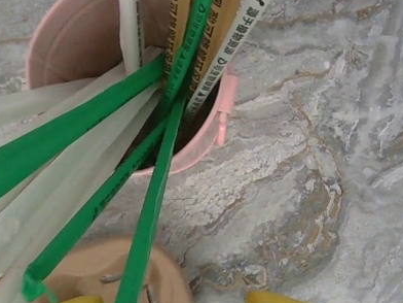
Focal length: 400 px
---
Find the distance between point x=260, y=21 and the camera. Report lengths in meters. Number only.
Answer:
0.298
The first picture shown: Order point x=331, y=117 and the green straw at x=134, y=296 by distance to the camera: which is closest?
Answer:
green straw at x=134, y=296
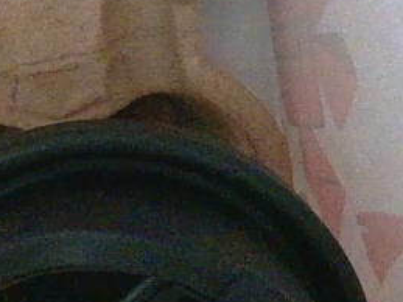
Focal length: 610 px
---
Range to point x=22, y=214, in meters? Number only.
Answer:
0.077
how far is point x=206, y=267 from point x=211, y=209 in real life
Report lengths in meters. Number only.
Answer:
0.011
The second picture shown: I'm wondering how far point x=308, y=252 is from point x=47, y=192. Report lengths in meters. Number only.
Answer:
0.039
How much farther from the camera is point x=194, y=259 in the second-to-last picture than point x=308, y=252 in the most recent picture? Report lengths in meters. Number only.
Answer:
0.194
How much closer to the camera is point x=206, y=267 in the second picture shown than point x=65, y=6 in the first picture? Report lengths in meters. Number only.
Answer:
0.113
